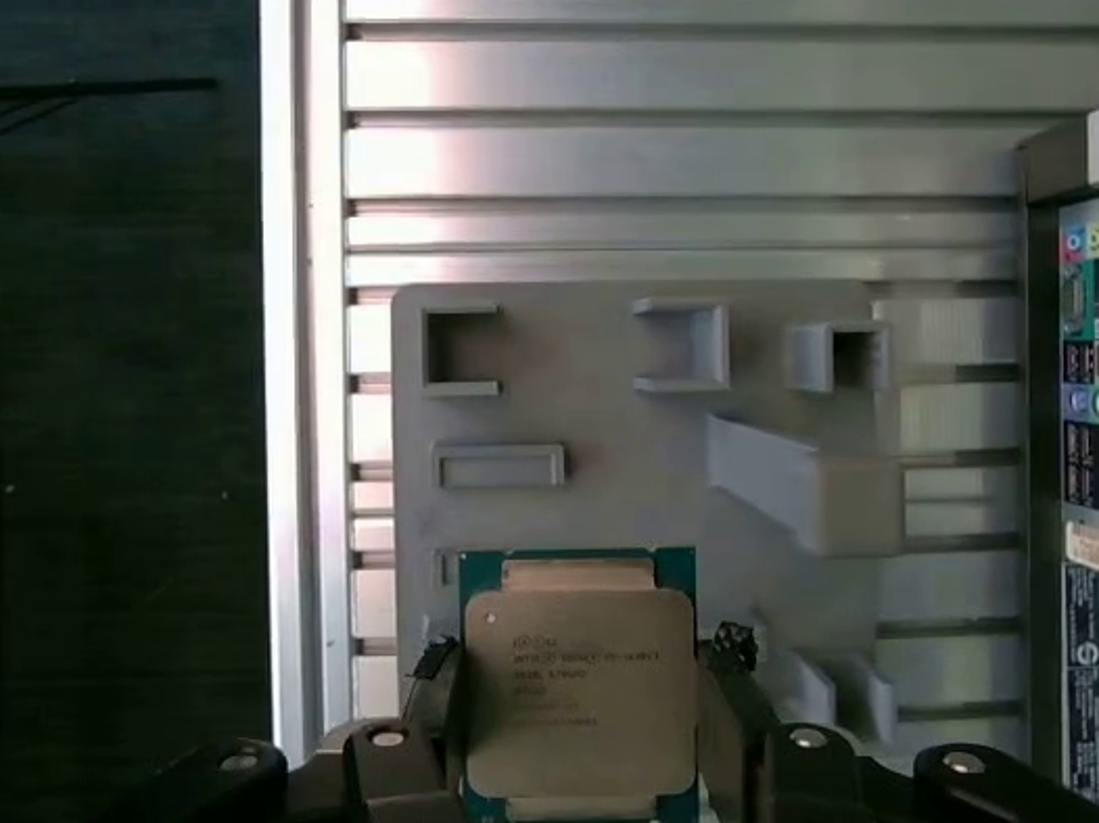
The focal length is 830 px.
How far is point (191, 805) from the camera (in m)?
0.095
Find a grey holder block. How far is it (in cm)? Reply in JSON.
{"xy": [836, 500], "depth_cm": 23.4}
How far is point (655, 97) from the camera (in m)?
0.377
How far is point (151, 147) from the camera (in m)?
1.190
